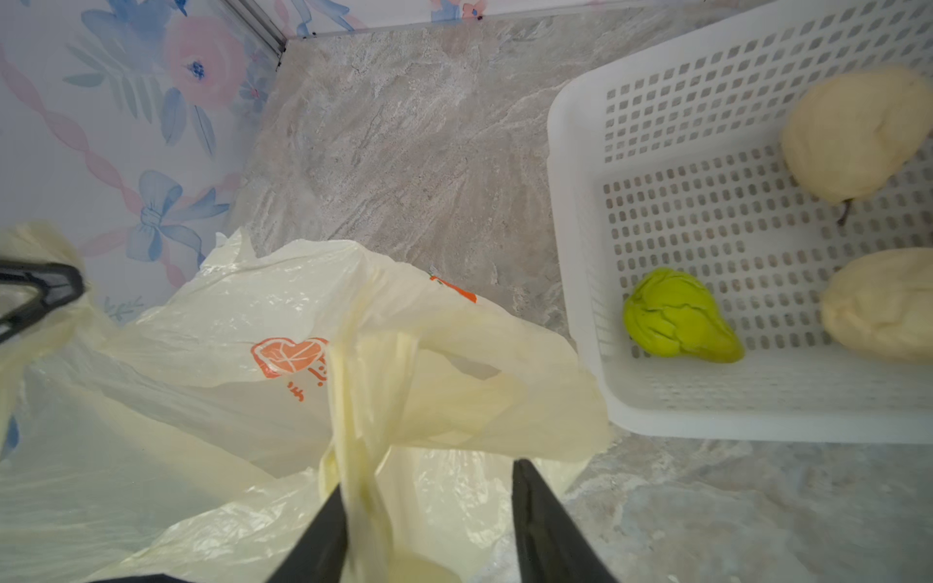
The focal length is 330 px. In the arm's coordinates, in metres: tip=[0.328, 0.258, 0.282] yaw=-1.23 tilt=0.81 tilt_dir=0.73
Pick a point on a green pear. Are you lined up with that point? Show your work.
Green pear: pixel (678, 324)
Going straight down, the gripper lands at: (546, 415)
Offset right in the image ≈ 0.111 m
Offset up in the image ≈ 0.070 m
Image right, in the arm's axes = (cos(yaw), sin(yaw)) = (cos(-1.23), sin(-1.23)) = (0.334, -0.942)
Image up, in the arm's axes = (-sin(yaw), cos(yaw)) = (0.942, 0.334)
Move = offset right × image right + offset up × image up = 0.111 × (0.334, -0.942) + 0.070 × (0.942, 0.334) = (0.103, -0.081) m
Target = tip + move = (0.328, 0.258) + (0.103, -0.081) = (0.431, 0.177) m
Length of the move = √(0.103² + (-0.081)²) = 0.131 m
Lined up (within 0.02 m)? 0.131 ≥ 0.02, so no
